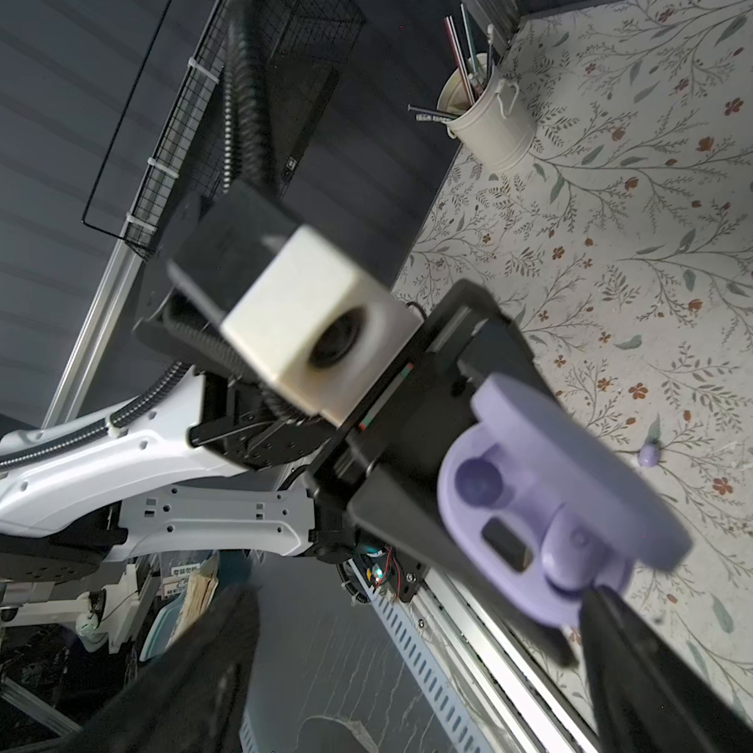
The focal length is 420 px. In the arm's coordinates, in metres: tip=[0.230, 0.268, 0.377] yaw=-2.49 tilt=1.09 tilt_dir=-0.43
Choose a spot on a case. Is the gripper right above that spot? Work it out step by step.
Case: pixel (529, 521)
Where the gripper would land: (504, 606)
Offset right in the picture ≈ 0.010 m
Offset up in the picture ≈ 0.020 m
Picture right, in the arm's axes = (cos(yaw), sin(yaw)) = (cos(-2.49), sin(-2.49)) = (-0.795, -0.606)
Picture up, in the arm's axes = (-sin(yaw), cos(yaw)) = (0.606, -0.795)
Move = offset right × picture right + offset up × picture up = 0.010 × (-0.795, -0.606) + 0.020 × (0.606, -0.795) = (0.004, -0.022) m
Goal = tip + move = (0.230, 0.268) + (0.004, -0.022) = (0.234, 0.246) m
Length of the move = √(0.004² + (-0.022)²) = 0.022 m
Lined up (within 0.02 m)? 0.022 ≥ 0.02, so no
